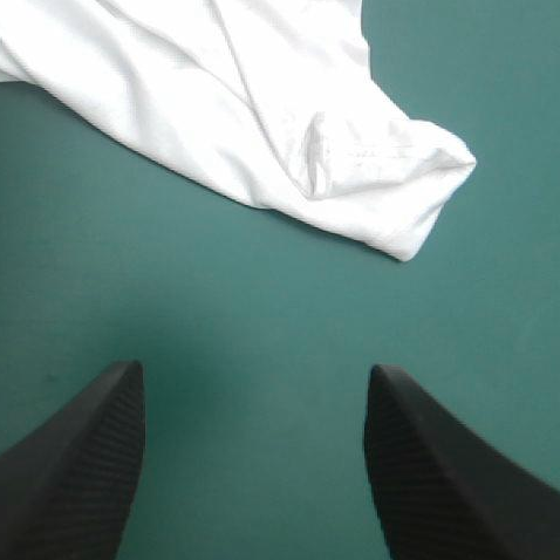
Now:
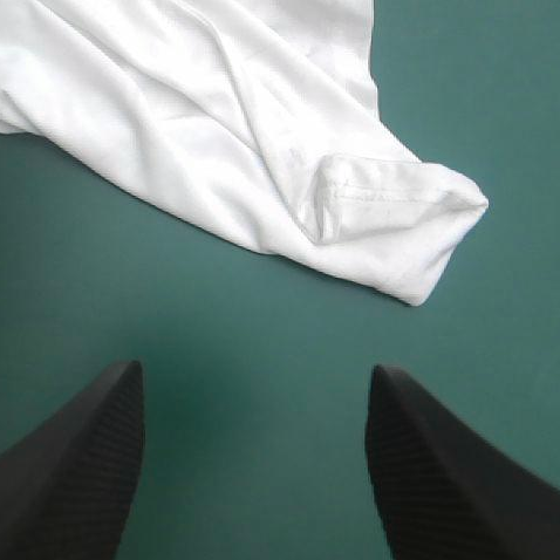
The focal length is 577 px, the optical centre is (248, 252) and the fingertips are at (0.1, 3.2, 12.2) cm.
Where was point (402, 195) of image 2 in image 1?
[392, 151]
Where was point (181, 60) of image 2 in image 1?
[174, 12]
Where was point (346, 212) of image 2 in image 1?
[338, 168]
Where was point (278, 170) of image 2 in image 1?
[271, 125]
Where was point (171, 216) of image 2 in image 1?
[165, 168]
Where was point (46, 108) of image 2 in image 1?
[40, 56]
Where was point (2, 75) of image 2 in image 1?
out of view
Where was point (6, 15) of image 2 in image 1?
out of view
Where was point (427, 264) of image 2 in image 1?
[416, 219]
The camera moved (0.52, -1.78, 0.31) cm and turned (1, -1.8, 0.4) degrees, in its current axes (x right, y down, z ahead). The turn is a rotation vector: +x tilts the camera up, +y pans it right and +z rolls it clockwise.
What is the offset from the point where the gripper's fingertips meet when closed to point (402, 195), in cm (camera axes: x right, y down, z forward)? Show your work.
Match in image 1: (392, 151)
Lens distortion: small
Without the rotation = (392, 151) rotated by (-1, 1.8, -0.4) degrees = (410, 159)
Disparity in y = 159 - 195 = -36 px
Pixels from centre = 159 - 252 = -93 px
Depth = (focal length * move down - pixels from centre * move ahead) / disparity = (577 * (-1.78) - (-93) * 0.31) / (-36) = (-1027.06 - (-28.83)) / (-36) = -998.23 / (-36) = 27.7 cm
Right of the camera = (x - centre x) * depth / focal length = (402 - 248) * 27.7 / 577 = 7.4 cm
Down from the camera = (y - centre y) * depth / focal length = (195 - 252) * 27.7 / 577 = -2.7 cm
Offset = (right, down, depth) - fingertips = (7.4, -2.7, 27.7) - (0.1, 3.2, 12.2) = (7.3, -5.9, 15.5) cm
Between the fingers? no
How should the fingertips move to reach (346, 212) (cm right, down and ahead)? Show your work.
Match in image 1: (338, 168)
Lens distortion: small
Without the rotation = (338, 168) rotated by (-1, 1.8, -0.4) degrees = (356, 177)
Disparity in y = 177 - 212 = -35 px
Pixels from centre = 177 - 252 = -75 px
Depth = (focal length * move down - pixels from centre * move ahead) / disparity = (577 * (-1.78) - (-75) * 0.31) / (-35) = (-1027.06 - (-23.25)) / (-35) = -1003.81 / (-35) = 28.7 cm
Right of the camera = (x - centre x) * depth / focal length = (346 - 248) * 28.7 / 577 = 4.9 cm
Down from the camera = (y - centre y) * depth / focal length = (212 - 252) * 28.7 / 577 = -2.0 cm
Offset = (right, down, depth) - fingertips = (4.9, -2.0, 28.7) - (0.1, 3.2, 12.2) = (4.8, -5.2, 16.5) cm
Between the fingers? no
